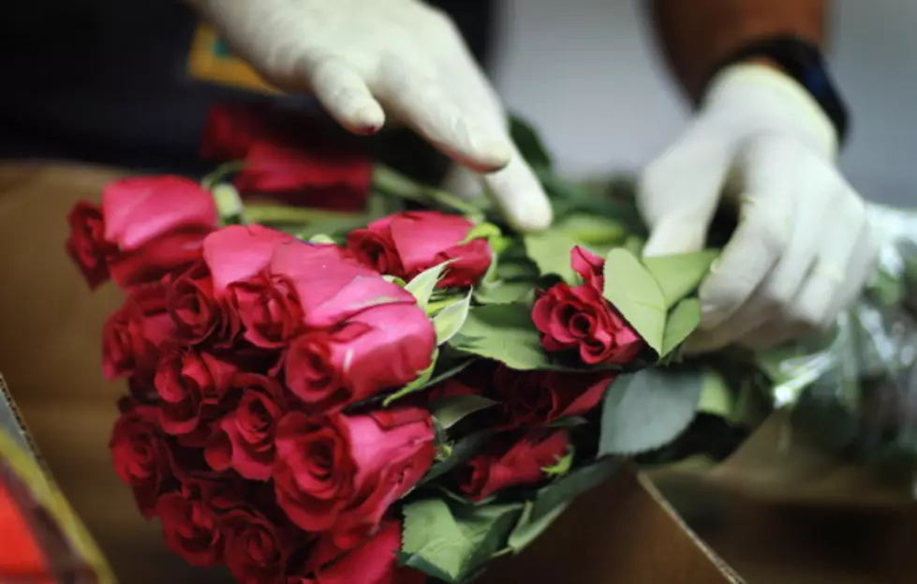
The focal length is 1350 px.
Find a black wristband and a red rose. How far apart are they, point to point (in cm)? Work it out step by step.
Black wristband: pixel (801, 71), depth ≈ 79.9 cm
Red rose: pixel (348, 468), depth ≈ 49.3 cm
Gap in the image plane ≈ 31.1 cm
Depth gap = 79.9 − 49.3 = 30.6 cm
Total distance = √(gap in the image plane² + depth gap²) = √(31.1² + 30.6²) = 43.6 cm
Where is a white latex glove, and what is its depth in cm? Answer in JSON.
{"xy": [776, 211], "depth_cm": 63.3}
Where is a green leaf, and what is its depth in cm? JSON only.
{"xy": [635, 295], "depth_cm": 56.5}
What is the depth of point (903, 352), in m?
0.734
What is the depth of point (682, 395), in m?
0.611
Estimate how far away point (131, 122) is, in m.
0.910
